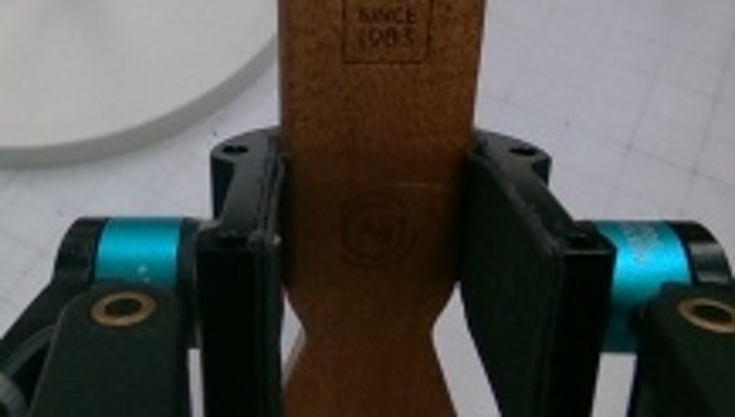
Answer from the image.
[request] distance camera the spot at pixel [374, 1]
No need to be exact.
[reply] 8 centimeters
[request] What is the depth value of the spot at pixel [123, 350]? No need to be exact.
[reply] 6 centimeters
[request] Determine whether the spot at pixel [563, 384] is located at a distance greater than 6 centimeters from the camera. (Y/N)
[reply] Y
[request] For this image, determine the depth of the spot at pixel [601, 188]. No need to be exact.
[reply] 27 centimeters
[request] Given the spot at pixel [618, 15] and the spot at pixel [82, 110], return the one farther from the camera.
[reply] The spot at pixel [618, 15]
